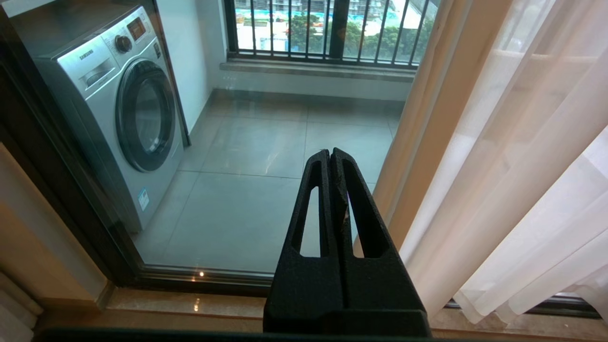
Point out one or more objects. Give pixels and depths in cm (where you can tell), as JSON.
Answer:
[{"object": "glass", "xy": [247, 190]}, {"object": "stone sill", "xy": [190, 304], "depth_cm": 104.2}, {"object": "sheer curtain", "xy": [513, 166]}]

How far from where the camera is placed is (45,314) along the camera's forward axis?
102.9 centimetres

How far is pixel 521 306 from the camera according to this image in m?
1.168

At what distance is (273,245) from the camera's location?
117.8cm

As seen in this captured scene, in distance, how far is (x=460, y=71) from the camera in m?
0.467

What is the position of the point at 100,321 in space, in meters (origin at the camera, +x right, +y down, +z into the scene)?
(-0.703, 0.506, 1.007)

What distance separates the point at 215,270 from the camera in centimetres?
111.0

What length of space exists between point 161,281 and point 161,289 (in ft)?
0.140

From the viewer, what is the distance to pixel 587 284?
1.164 m

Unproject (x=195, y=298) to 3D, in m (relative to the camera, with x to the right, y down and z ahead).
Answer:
(-0.396, 0.444, 1.062)

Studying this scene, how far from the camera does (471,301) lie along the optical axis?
118.4 centimetres

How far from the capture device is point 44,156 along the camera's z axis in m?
0.622
